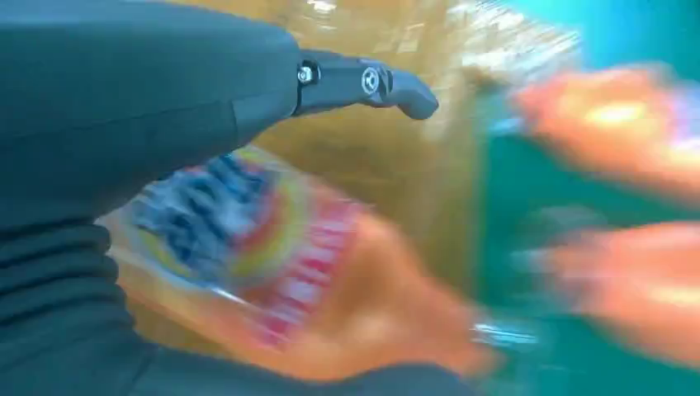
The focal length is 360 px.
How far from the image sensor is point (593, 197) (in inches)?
10.90

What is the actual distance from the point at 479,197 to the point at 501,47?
18.5cm

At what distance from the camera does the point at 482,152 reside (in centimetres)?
27.5

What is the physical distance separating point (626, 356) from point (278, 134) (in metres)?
0.261

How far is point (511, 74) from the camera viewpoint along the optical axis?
0.329 metres

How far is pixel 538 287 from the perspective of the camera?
0.748ft

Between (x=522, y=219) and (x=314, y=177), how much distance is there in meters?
0.150

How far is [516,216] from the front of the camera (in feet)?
0.827

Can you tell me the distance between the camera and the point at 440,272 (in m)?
0.219

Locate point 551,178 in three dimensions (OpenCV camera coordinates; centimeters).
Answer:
(15.4, -1.7, 27.7)

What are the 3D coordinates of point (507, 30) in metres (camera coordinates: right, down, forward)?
(0.157, -0.176, 0.364)

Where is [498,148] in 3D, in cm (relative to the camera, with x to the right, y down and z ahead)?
(11.4, -4.1, 28.1)

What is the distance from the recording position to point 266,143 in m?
0.232

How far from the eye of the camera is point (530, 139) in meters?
0.294

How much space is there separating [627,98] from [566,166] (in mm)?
73

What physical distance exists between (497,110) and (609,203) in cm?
11.5

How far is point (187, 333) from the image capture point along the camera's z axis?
6.62 inches
